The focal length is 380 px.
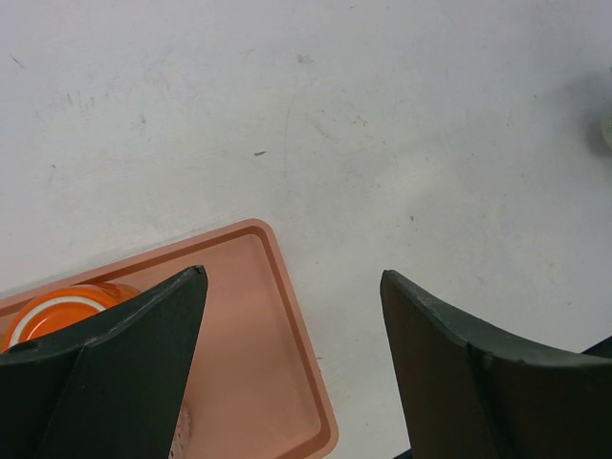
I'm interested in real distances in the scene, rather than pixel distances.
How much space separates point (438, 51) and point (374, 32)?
0.087m

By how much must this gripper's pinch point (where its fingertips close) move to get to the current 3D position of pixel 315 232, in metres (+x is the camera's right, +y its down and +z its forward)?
(0.017, -0.018, 0.251)

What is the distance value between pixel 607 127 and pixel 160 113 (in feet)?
1.675

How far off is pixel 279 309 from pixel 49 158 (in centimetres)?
26.8

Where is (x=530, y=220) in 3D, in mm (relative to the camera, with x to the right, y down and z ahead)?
(278, -17, 458)

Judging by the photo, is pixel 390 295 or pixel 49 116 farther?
pixel 49 116

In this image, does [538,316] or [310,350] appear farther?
[538,316]

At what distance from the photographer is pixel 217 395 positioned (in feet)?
1.133

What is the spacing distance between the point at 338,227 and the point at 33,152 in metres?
0.310

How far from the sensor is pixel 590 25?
536 mm

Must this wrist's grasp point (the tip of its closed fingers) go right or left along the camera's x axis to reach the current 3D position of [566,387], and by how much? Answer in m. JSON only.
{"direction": "right", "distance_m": 0.037}

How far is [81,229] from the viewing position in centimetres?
35.5

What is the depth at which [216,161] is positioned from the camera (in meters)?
0.393

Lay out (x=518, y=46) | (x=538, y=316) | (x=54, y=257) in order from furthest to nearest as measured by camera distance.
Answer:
(x=518, y=46), (x=538, y=316), (x=54, y=257)

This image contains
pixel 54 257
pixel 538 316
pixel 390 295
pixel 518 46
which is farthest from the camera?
pixel 518 46

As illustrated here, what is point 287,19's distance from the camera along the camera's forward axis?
439 millimetres

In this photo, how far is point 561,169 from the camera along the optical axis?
1.579 feet

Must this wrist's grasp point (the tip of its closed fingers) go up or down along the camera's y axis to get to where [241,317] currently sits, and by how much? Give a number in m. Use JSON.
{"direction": "down", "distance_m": 0.064}

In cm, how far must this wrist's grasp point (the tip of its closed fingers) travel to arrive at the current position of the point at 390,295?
3.9

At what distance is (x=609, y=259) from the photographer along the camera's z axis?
1.549 feet

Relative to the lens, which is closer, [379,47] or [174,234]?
[174,234]

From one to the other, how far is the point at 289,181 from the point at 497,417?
0.358m

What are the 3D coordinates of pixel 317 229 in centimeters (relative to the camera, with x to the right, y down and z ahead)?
(1.5, -0.4, 40.2)

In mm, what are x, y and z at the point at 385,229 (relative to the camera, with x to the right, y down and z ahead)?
(91, -4, 418)

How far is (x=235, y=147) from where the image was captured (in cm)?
40.0

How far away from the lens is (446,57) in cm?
47.5

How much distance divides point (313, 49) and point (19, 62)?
12.03 inches
